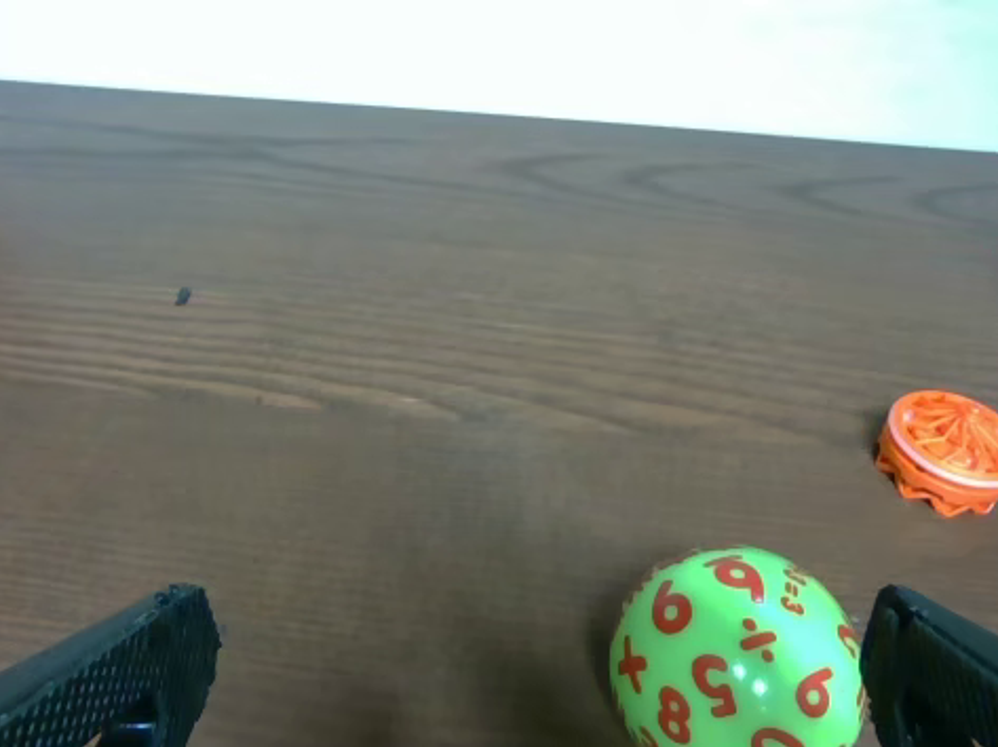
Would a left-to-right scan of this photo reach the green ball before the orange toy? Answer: yes
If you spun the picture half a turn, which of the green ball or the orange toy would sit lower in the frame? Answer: the orange toy
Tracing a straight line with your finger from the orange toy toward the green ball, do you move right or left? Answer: left
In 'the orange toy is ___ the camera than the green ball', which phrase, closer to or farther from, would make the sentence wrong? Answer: closer to
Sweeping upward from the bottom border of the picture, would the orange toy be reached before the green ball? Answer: no
